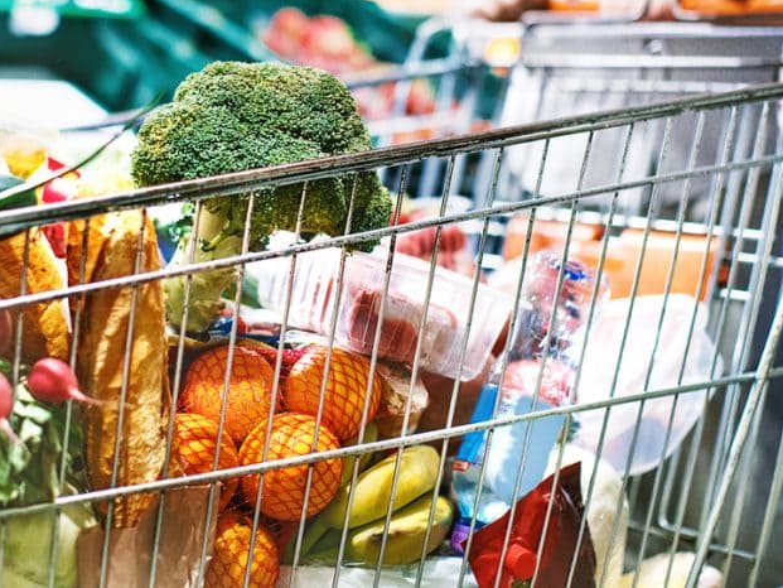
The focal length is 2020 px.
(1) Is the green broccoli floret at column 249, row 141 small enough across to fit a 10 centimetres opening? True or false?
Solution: false
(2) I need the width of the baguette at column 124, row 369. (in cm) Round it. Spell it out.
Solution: six centimetres
